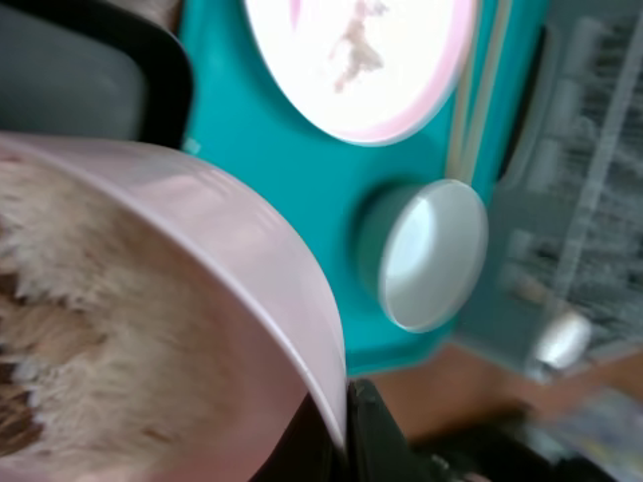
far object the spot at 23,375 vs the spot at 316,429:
the spot at 23,375
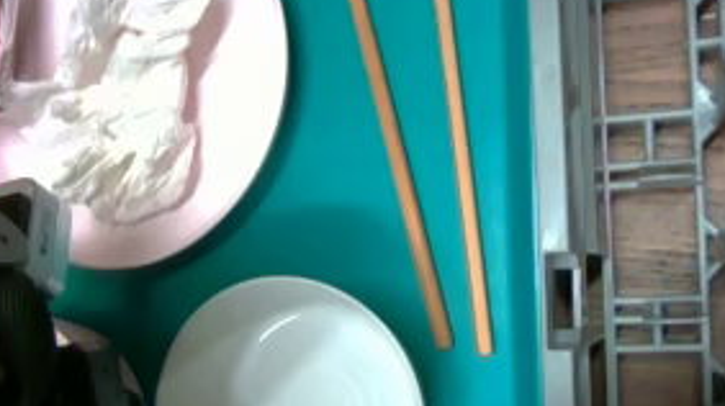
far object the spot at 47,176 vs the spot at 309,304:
the spot at 47,176
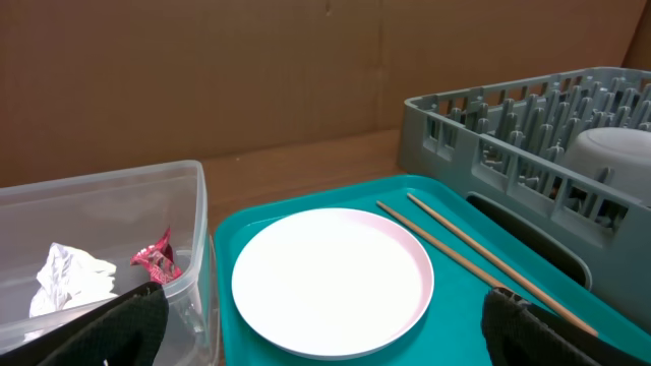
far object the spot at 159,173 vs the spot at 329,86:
the spot at 329,86
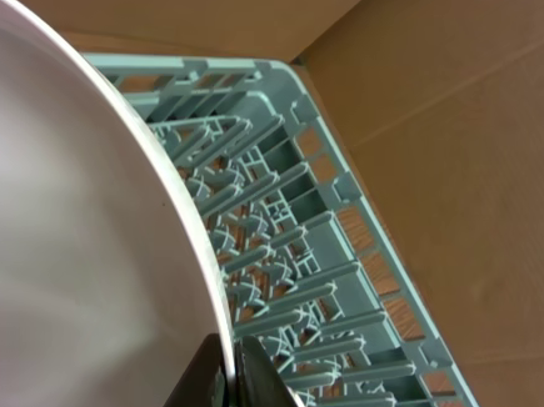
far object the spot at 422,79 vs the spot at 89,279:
the spot at 422,79
